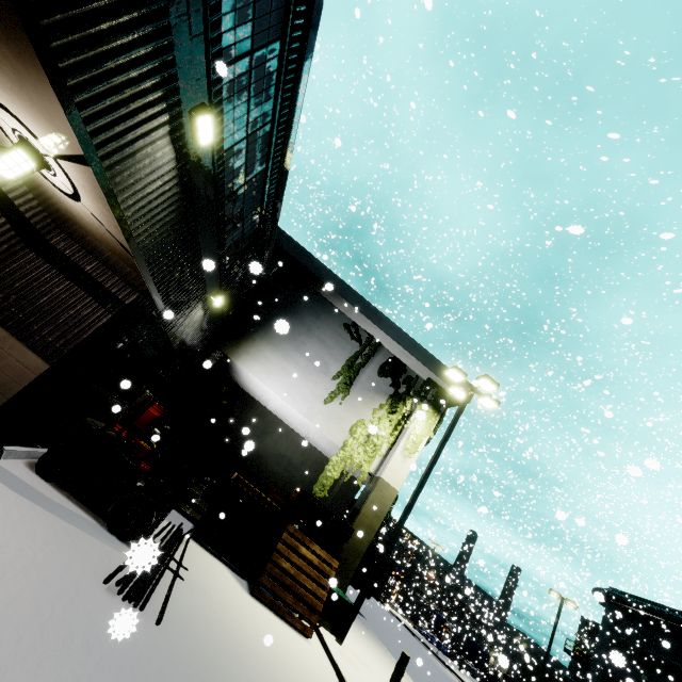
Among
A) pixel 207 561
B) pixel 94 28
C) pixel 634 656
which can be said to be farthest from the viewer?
pixel 634 656

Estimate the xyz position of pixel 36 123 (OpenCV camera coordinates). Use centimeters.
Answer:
(-299, -214, 335)

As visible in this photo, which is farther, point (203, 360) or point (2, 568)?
point (203, 360)

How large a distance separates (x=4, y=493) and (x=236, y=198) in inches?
255

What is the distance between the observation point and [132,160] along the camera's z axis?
14.4 ft

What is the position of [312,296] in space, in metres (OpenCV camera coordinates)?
(-1.32, -2.06, 15.90)

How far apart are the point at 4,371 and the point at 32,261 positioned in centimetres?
208

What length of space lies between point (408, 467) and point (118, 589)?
11.4 m

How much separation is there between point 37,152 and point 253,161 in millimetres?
3857

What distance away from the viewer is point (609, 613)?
3425 cm

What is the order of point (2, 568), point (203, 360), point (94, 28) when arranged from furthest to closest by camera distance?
point (203, 360)
point (2, 568)
point (94, 28)

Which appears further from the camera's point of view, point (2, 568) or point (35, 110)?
point (2, 568)

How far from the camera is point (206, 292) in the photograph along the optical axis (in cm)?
940

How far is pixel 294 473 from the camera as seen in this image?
55.9ft

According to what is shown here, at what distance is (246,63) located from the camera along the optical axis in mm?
5078

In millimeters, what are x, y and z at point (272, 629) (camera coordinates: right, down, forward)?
(-1547, 6488, 7676)

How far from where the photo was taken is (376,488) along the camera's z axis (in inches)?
533

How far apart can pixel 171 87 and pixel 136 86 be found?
48 centimetres

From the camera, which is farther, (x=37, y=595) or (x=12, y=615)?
(x=37, y=595)

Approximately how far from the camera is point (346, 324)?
15.9 m

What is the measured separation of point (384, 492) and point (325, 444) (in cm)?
346

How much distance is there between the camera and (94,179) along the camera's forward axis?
3.56 meters

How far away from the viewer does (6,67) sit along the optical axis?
2.85 m
